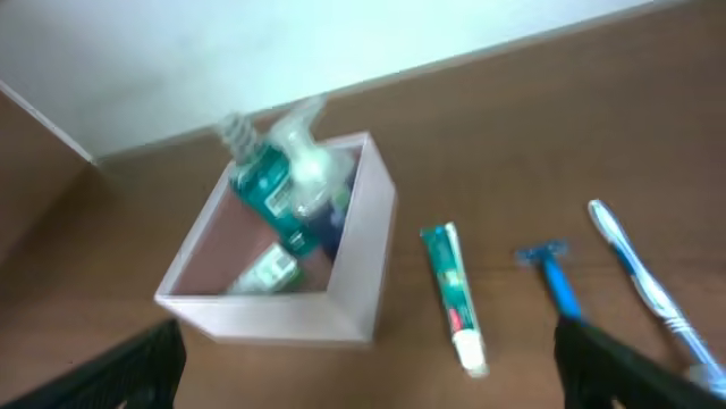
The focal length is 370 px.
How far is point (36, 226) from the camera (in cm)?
84.5
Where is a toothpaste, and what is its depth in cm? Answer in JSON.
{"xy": [439, 236], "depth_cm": 37.0}
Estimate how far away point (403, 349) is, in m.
0.320
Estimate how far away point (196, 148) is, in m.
0.778
